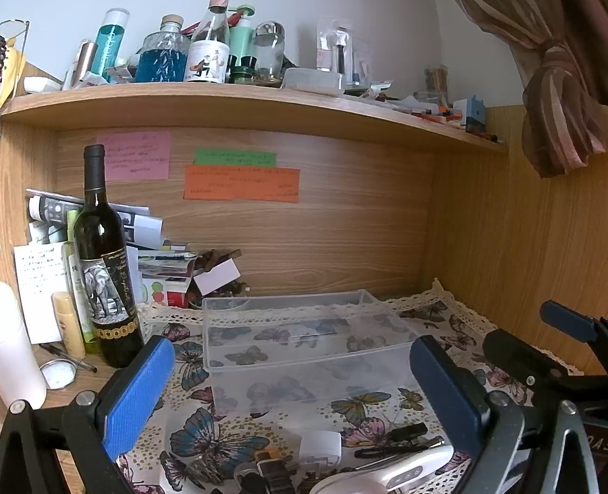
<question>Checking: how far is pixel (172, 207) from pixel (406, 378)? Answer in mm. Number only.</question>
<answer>455</answer>
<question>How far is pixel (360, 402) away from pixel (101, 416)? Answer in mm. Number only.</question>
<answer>300</answer>
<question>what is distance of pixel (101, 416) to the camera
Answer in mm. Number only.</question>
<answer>53</answer>
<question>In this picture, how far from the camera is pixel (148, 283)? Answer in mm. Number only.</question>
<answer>357</answer>
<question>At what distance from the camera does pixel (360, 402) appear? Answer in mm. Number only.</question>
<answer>292</answer>
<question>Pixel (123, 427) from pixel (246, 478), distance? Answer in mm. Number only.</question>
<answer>178</answer>
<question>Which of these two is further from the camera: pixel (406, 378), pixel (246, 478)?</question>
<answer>pixel (406, 378)</answer>
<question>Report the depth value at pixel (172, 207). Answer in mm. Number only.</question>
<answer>453</answer>
